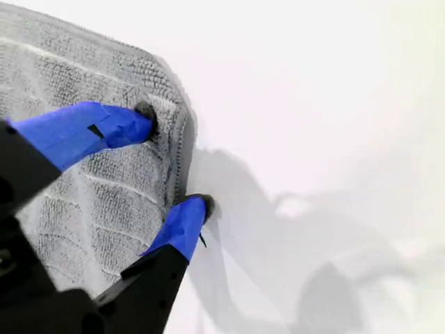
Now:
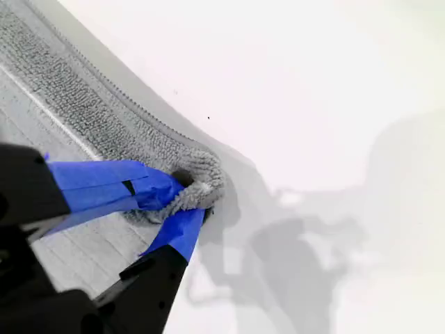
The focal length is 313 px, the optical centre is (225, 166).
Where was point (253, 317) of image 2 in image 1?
out of view
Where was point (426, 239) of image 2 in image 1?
out of view
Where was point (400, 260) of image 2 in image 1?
out of view
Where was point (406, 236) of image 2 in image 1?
out of view
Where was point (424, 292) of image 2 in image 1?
out of view
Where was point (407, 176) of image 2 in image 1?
out of view
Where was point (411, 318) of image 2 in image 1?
out of view
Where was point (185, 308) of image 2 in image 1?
out of view
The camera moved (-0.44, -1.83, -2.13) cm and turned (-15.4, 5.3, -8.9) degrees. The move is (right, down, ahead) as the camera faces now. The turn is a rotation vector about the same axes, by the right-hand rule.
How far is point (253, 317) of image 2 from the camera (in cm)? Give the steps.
In image 1: out of view, so can't triangulate
Depth ≈ 19.2 cm
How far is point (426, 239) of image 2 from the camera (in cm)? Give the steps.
In image 1: out of view, so can't triangulate
Depth ≈ 14.3 cm
